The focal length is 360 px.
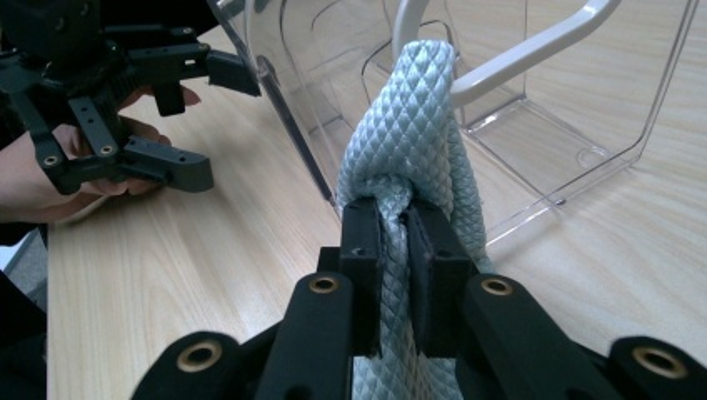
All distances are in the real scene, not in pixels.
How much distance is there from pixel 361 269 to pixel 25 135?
25.5 centimetres

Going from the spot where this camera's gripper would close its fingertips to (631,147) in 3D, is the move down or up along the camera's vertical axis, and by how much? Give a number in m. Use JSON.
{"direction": "up", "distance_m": 0.034}

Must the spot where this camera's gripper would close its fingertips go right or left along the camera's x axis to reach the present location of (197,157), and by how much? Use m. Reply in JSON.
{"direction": "left", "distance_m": 0.086}

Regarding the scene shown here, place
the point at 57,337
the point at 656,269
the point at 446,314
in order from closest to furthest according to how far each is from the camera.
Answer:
1. the point at 446,314
2. the point at 656,269
3. the point at 57,337

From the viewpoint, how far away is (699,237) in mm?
152

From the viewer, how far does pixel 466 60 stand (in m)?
0.29

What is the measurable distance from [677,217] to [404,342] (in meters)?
0.15

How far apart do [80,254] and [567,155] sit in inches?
13.10

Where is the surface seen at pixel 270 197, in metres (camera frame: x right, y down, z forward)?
(-0.056, -0.002, 0.247)

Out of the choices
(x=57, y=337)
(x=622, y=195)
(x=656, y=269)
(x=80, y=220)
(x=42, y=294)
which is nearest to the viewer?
(x=656, y=269)

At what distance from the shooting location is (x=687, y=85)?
20.7 centimetres

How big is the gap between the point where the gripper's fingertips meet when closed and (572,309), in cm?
9.7

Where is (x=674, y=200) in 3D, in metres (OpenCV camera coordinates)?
(0.148, 0.000, 0.165)

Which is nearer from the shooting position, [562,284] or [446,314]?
[446,314]

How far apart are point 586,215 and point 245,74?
220 millimetres

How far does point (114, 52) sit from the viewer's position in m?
0.21

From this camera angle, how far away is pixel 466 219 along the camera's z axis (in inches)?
4.54

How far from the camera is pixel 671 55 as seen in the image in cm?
22.7

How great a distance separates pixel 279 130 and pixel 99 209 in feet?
0.54

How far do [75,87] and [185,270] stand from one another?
0.385 ft

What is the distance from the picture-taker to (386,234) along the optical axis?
0.09 m

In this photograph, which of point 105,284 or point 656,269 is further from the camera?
point 105,284

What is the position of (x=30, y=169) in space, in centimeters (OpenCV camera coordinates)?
(-19.5, -1.9, 21.7)

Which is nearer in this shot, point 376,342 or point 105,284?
point 376,342

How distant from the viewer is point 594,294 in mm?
149

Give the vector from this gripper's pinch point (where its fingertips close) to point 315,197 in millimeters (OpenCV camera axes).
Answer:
(-33, -8, 122)

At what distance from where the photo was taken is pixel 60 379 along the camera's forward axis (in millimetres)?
198
